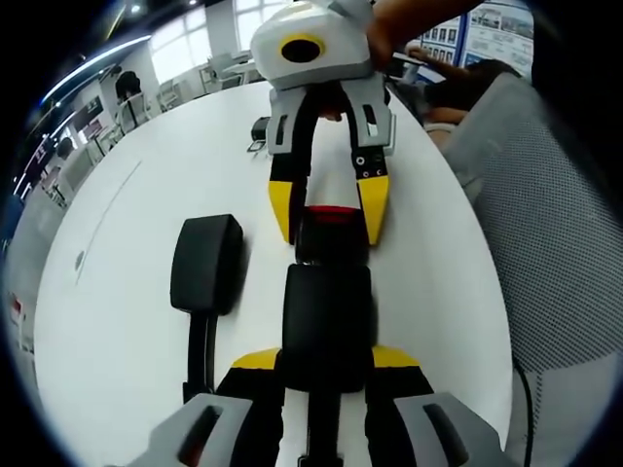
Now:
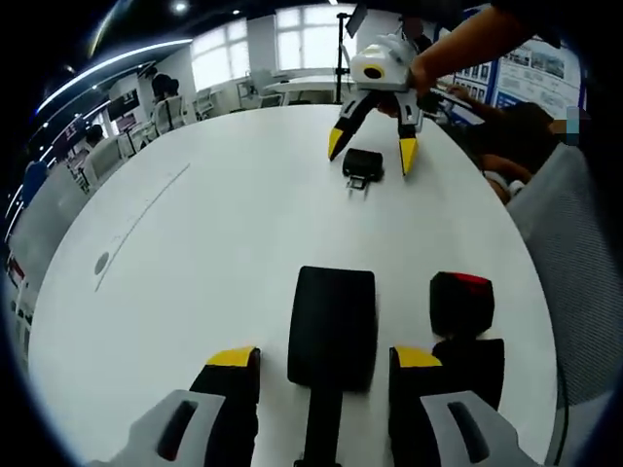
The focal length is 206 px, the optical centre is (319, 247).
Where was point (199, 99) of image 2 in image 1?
[162, 92]
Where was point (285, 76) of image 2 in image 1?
[245, 56]
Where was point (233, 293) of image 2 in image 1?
[158, 253]
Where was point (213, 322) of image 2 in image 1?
[146, 277]
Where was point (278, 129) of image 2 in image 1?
[216, 113]
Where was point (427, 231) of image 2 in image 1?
[320, 178]
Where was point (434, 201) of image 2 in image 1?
[338, 152]
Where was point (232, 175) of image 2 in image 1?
[170, 163]
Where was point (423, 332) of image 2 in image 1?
hidden
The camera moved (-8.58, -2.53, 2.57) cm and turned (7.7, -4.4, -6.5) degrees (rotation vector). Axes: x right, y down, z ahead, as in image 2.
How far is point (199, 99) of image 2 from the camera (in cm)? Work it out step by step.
Match in image 1: (162, 92)
Lens distortion: too large to triangulate
Depth by eye ≈ 237.1 cm
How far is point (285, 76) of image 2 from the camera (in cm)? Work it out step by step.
Match in image 1: (245, 56)
Lens distortion: too large to triangulate
Depth by eye ≈ 256.3 cm
